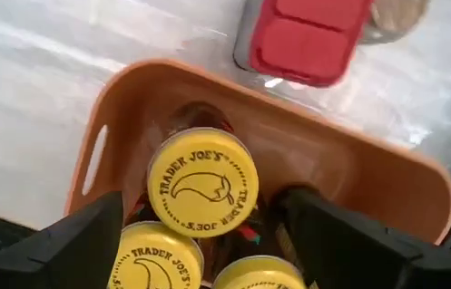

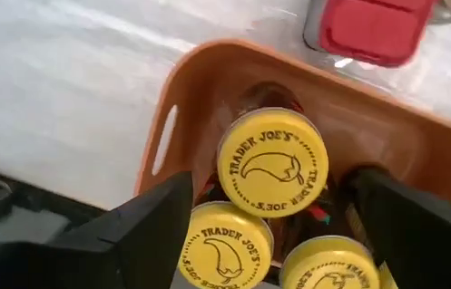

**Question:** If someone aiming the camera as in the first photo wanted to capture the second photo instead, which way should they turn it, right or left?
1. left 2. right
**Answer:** 1

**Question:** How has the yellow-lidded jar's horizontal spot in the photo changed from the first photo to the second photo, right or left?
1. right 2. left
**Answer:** 1

